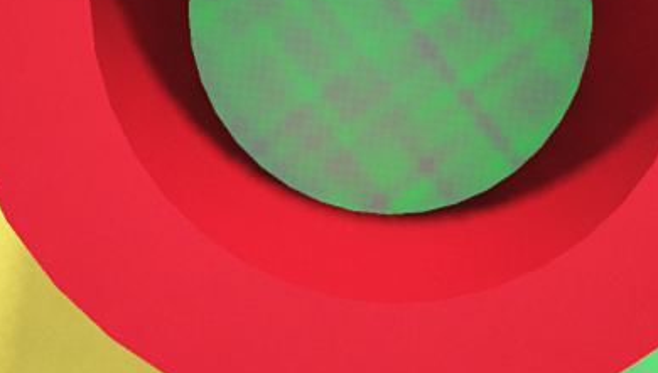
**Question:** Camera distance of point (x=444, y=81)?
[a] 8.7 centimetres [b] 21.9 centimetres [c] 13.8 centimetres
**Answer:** c

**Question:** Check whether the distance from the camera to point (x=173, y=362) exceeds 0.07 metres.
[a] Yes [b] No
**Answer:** a

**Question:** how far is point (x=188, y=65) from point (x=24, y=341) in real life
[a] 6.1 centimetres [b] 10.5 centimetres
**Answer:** a

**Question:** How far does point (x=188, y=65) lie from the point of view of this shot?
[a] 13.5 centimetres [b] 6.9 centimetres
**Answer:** a

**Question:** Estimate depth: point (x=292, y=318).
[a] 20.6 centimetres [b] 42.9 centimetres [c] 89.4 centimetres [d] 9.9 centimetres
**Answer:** d

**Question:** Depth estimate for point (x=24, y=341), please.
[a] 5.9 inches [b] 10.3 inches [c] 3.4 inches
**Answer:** a

